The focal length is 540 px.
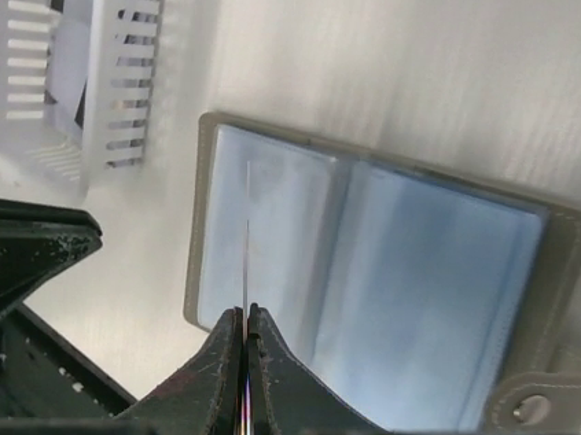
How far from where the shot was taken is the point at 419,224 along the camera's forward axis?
181mm

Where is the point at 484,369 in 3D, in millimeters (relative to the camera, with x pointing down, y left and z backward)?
(49, -62, -173)

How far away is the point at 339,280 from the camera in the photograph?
0.665ft

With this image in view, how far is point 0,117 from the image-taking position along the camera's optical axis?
28.9 cm

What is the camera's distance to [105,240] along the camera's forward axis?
304mm

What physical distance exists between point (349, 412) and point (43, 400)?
0.364 m

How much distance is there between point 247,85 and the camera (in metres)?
0.228

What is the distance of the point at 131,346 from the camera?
1.002 ft

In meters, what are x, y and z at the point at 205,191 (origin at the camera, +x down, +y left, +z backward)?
(-0.012, 0.039, -0.248)

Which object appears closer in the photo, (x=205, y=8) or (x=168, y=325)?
(x=205, y=8)

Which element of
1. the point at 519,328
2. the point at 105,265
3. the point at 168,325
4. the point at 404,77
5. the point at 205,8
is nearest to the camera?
the point at 519,328

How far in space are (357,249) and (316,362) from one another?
0.053m

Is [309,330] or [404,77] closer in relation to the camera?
[404,77]

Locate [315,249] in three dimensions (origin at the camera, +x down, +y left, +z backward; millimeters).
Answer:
(12, -9, -207)

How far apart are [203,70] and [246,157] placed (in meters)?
0.048

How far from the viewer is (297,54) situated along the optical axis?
0.211m

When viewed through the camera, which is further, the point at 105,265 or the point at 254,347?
the point at 105,265

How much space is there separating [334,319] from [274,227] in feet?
0.145

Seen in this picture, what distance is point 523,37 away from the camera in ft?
0.541

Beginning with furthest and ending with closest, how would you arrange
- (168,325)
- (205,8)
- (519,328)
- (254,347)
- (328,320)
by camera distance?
1. (168,325)
2. (205,8)
3. (328,320)
4. (519,328)
5. (254,347)

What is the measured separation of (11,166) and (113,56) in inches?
3.68

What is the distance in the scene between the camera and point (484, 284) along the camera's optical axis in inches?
6.71

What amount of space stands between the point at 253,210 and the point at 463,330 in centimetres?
9.6
